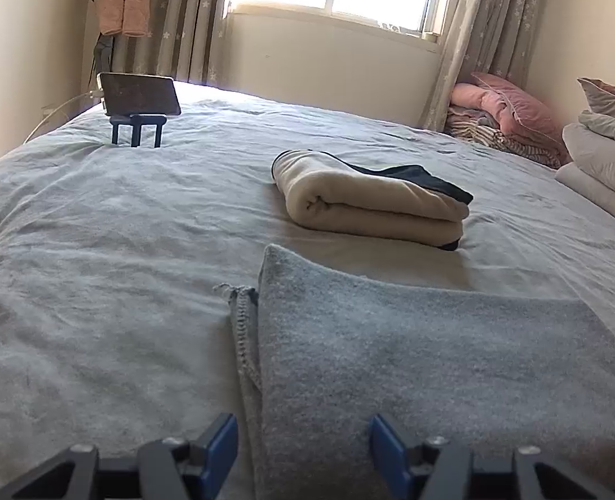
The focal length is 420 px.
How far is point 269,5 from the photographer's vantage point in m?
2.160

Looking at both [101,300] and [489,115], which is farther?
[489,115]

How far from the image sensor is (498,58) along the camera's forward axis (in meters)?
2.367

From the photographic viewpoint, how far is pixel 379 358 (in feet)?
0.630

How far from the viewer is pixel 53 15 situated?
5.000 feet

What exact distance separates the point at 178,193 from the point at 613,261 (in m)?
0.695

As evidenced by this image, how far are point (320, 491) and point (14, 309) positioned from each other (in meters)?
0.208

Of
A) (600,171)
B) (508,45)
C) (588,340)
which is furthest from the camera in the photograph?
(508,45)

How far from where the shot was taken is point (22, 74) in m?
1.416

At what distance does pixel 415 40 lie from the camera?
234.6 cm

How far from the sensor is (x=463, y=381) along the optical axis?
0.630ft

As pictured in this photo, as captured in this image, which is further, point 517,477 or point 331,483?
point 331,483

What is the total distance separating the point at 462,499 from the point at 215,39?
2.411 metres

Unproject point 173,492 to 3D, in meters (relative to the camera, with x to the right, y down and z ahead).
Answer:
(-0.026, 0.046, 0.069)

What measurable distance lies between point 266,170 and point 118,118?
26.5 centimetres

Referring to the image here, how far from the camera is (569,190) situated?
1228 mm

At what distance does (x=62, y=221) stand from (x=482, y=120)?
2256mm

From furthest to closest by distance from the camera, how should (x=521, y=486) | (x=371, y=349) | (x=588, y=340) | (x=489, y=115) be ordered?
(x=489, y=115) > (x=588, y=340) > (x=371, y=349) > (x=521, y=486)

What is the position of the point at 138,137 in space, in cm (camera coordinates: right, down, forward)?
(-26.4, -18.7, 61.7)

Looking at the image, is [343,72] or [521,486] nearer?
[521,486]

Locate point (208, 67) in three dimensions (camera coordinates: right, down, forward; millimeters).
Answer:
(-530, -1025, 2143)

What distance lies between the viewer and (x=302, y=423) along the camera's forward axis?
148 millimetres

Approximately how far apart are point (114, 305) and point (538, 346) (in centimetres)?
27.3
